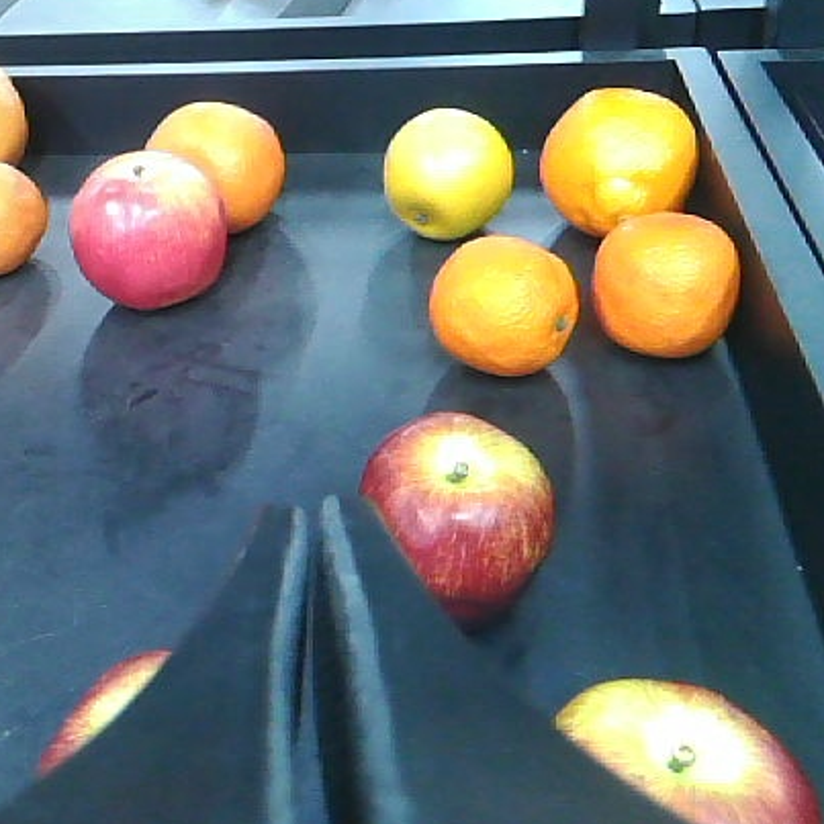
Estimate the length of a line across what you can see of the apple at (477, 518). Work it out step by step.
Physical size ≈ 7.2 cm
Edge pixels: (413, 421), (523, 587)
Apparent size = sqrt((523 - 413)^2 + (587 - 421)^2) = 199 px
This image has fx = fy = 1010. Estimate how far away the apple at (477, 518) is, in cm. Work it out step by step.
Distance = focal length * physical size / apparent size = 1010 * 7.2 / 199 = 36.5 cm
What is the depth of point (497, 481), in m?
0.363
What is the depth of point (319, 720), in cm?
12.4
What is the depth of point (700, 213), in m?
0.610
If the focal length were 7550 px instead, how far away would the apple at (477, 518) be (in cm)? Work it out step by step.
Distance = focal length * physical size / apparent size = 7550 * 7.2 / 199 = 273.2 cm
